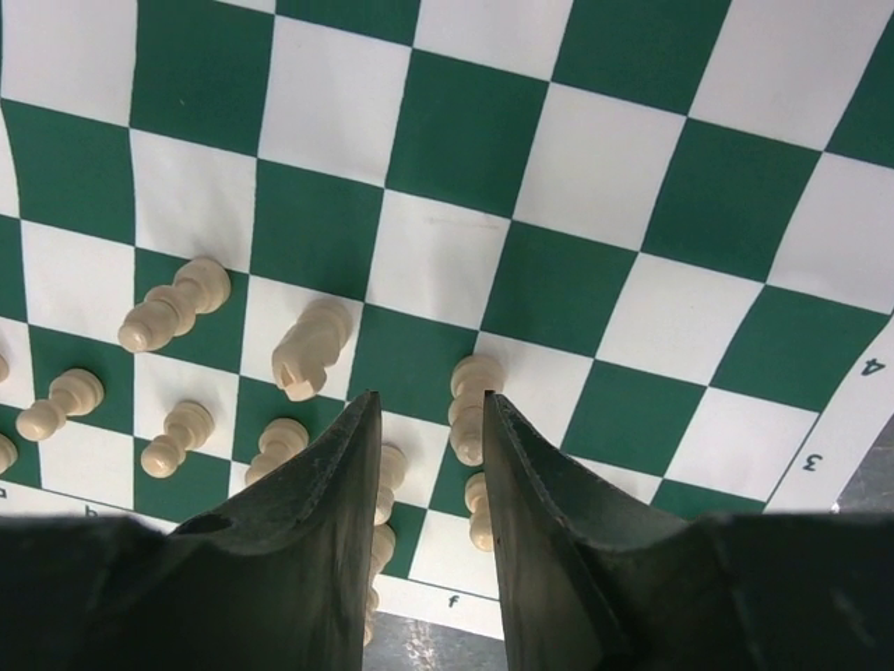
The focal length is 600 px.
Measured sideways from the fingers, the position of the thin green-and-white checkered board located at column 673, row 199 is 6.7 centimeters right.
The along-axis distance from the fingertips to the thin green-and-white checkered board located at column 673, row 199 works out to 5.2 centimeters.
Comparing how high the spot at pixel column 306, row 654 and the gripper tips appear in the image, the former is lower.
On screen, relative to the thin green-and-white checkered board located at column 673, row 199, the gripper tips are lower.
